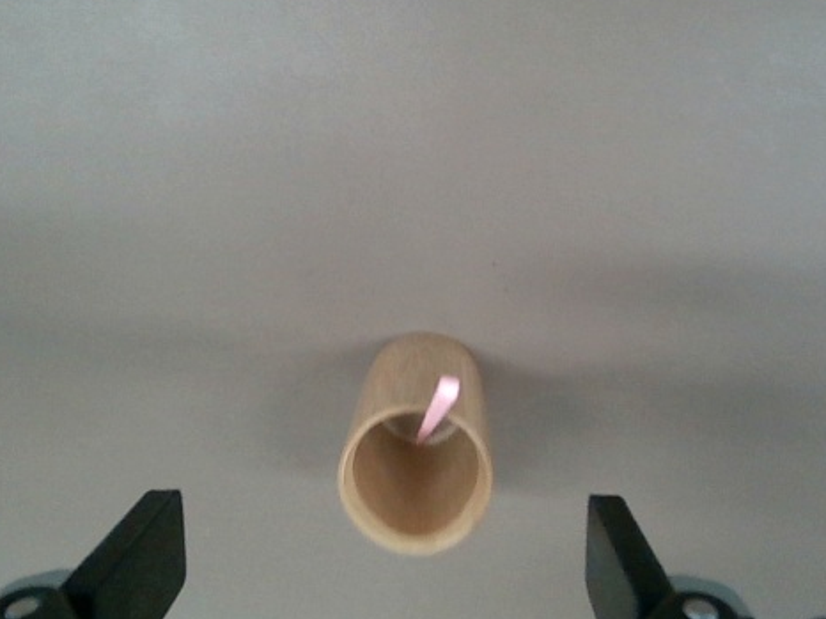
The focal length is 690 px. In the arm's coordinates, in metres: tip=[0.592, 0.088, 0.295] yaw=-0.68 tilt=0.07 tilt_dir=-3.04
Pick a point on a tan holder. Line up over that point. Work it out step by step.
Tan holder: pixel (415, 495)
Going straight down, the gripper lands at: (439, 274)
Error right in the picture ≈ -0.013 m
Error up in the picture ≈ -0.117 m
Picture right, in the arm's axes = (cos(yaw), sin(yaw)) = (cos(-0.68), sin(-0.68)) = (0.778, -0.629)
Picture up, in the arm's axes = (-sin(yaw), cos(yaw)) = (0.629, 0.778)
Move = error right × picture right + error up × picture up = -0.013 × (0.778, -0.629) + (-0.117) × (0.629, 0.778) = (-0.084, -0.083) m
Goal = tip + move = (0.592, 0.088) + (-0.084, -0.083) = (0.508, 0.005) m
Length of the move = √((-0.084)² + (-0.083)²) = 0.118 m
Already lined up (within 0.02 m)? 0.118 ≥ 0.02, so no
